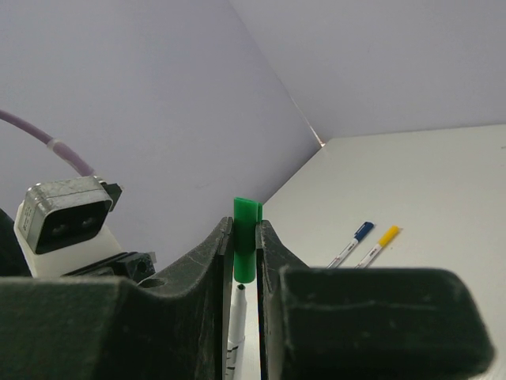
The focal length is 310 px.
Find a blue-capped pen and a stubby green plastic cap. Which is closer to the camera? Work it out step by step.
Blue-capped pen: at (353, 241), depth ≈ 52.1 cm
Stubby green plastic cap: at (247, 241), depth ≈ 14.6 cm
Compare the depths: 14.6 < 52.1
Answer: stubby green plastic cap
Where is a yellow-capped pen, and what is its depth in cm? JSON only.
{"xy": [379, 245], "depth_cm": 48.0}
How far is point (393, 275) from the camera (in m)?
0.034
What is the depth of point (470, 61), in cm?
51.5
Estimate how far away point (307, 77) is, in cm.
82.6
